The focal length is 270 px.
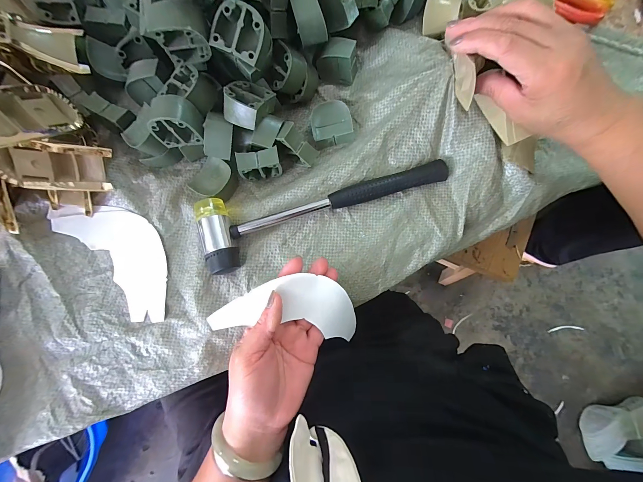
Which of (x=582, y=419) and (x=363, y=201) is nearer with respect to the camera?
(x=363, y=201)

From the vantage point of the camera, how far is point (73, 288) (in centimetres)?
29.4

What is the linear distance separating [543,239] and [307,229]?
0.979 metres

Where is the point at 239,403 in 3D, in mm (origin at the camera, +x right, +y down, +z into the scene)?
(-70, 137, 232)

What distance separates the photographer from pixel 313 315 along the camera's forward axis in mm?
268

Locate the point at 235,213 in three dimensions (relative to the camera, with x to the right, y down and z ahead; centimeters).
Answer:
(-9.7, -3.1, 30.9)

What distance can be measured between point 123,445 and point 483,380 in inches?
50.57

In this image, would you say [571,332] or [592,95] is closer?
[592,95]

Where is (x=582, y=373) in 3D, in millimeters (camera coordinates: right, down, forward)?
(892, 453, 933)

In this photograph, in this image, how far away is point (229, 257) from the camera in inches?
11.14

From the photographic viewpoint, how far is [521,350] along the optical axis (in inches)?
37.20

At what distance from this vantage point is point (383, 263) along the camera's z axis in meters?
0.301

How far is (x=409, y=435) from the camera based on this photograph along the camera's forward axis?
0.829ft

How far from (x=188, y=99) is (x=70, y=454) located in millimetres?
1214

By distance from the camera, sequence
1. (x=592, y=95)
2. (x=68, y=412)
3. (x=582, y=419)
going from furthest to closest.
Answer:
(x=582, y=419)
(x=68, y=412)
(x=592, y=95)

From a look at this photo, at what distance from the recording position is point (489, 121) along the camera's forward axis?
0.933 ft

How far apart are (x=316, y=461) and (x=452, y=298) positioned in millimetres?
916

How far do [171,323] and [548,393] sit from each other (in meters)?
1.180

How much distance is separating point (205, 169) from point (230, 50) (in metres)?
0.120

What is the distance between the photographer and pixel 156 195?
309mm

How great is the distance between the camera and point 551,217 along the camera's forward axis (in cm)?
88.6

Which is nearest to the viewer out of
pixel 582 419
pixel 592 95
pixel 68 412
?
pixel 592 95

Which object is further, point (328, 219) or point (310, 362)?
point (328, 219)
